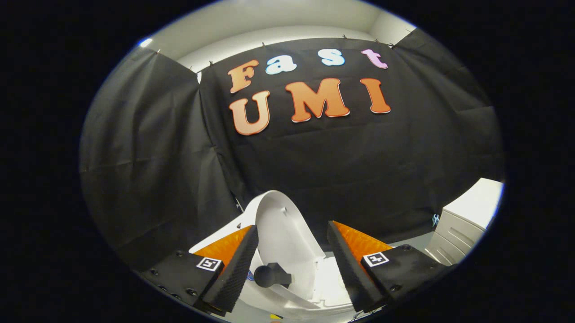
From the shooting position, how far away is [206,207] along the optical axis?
0.833 metres

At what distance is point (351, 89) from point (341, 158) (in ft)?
1.892

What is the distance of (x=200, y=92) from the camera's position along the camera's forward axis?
3.163ft

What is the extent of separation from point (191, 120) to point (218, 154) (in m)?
0.387

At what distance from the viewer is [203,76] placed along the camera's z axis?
3.200 ft

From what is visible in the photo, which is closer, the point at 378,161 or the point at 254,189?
the point at 378,161

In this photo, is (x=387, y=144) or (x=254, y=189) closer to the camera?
(x=387, y=144)

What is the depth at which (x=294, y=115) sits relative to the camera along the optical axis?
2.981ft

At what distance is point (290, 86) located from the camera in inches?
34.67

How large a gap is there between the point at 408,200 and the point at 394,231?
0.316 meters

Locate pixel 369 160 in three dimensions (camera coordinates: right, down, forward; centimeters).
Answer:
(51.5, -5.0, 87.8)

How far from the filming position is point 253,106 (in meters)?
0.938

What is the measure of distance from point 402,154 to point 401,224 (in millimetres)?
646

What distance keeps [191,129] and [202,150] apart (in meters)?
0.200

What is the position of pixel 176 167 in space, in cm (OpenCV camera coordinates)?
(-70.9, 0.1, 70.3)

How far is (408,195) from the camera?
844 mm

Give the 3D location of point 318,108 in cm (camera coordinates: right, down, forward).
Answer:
(17.2, -44.0, 88.1)

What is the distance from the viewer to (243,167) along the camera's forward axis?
40.50 inches

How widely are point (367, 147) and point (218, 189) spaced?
1.069 m

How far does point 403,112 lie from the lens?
796 millimetres
